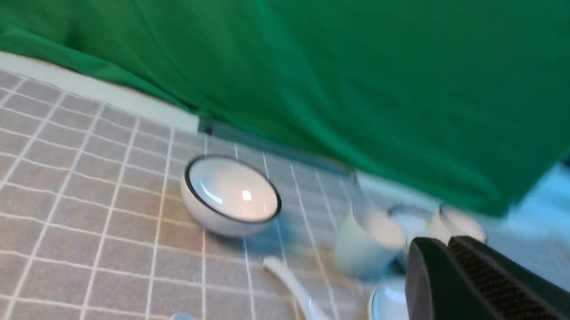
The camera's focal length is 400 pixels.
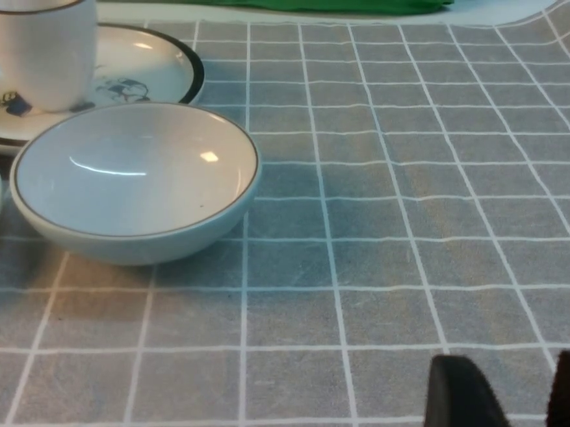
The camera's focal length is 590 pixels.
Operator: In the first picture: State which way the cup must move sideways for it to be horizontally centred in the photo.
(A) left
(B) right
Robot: A
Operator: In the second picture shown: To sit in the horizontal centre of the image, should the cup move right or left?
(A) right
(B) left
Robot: A
